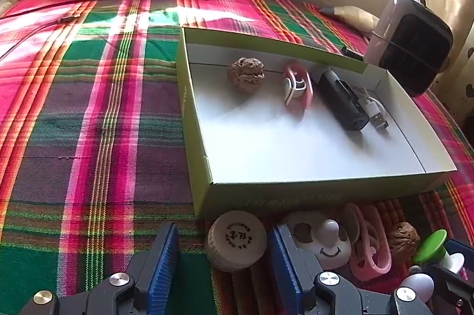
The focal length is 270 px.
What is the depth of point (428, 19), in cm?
22.4
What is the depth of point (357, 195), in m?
0.15
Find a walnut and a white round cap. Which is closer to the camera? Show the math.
Walnut: pixel (244, 73), depth: about 19.0 cm
White round cap: pixel (238, 240), depth: about 11.6 cm
Depths: 11.6 < 19.0
Answer: white round cap
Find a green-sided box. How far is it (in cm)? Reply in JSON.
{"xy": [257, 154], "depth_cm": 17.2}
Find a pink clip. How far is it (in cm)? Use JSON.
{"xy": [297, 81], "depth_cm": 21.6}
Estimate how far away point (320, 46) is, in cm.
32.5
